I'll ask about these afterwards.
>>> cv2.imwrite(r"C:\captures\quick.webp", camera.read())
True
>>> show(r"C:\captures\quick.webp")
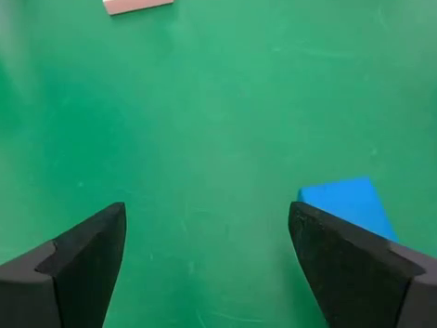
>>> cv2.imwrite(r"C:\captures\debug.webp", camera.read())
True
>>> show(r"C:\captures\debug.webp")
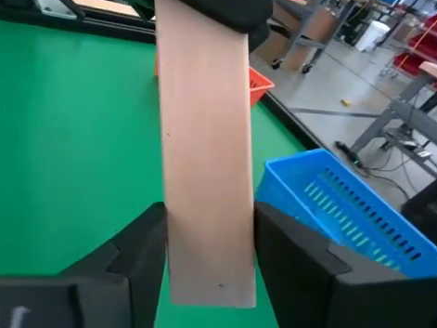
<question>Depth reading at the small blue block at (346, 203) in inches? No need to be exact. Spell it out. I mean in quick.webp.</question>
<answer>five inches</answer>
